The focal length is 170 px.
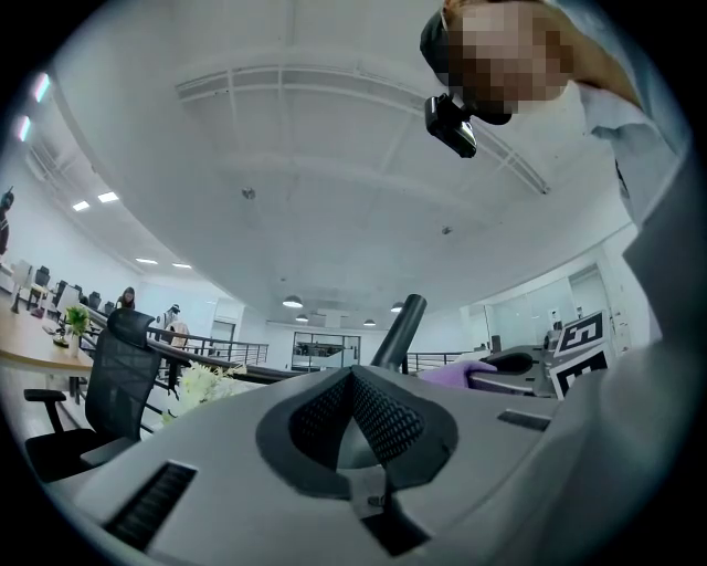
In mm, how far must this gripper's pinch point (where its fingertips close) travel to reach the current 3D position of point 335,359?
7077

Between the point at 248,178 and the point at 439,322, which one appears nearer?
the point at 248,178

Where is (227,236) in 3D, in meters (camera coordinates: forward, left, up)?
(2.810, 2.522, 0.924)

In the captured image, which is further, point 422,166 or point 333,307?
point 333,307

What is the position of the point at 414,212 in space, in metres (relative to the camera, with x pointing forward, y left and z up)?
(3.001, -1.196, 1.352)

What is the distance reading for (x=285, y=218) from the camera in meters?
3.16

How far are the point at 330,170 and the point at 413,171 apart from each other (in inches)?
50.30

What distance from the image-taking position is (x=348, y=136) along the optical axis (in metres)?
1.78

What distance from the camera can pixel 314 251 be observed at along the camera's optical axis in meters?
4.19

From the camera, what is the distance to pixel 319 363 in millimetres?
6233

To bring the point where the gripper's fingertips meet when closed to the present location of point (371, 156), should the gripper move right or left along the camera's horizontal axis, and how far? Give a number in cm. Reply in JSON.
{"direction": "right", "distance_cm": 25.6}

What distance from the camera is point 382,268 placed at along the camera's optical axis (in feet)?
15.96

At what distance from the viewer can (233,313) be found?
4.74m

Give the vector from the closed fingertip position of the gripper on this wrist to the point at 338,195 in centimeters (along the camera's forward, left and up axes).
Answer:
(261.2, 26.5, 158.1)

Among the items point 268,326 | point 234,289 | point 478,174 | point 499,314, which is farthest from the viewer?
point 268,326

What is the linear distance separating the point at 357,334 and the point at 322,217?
537.1 cm

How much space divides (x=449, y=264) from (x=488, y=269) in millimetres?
1182

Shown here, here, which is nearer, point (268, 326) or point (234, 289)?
point (234, 289)

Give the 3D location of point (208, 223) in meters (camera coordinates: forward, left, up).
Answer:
(2.253, 2.498, 1.007)

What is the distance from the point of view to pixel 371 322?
7.11 meters

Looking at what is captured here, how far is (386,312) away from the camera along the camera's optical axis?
7.30m

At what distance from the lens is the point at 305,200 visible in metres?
2.81

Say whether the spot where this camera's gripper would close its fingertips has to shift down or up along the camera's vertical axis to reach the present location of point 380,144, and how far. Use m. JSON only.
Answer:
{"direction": "up", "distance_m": 1.922}

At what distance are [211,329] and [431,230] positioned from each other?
680.4cm

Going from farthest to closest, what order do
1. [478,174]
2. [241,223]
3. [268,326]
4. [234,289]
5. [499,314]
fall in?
[268,326], [499,314], [234,289], [241,223], [478,174]

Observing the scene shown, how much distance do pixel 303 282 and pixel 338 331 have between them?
8.890ft

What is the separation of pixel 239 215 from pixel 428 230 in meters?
4.02
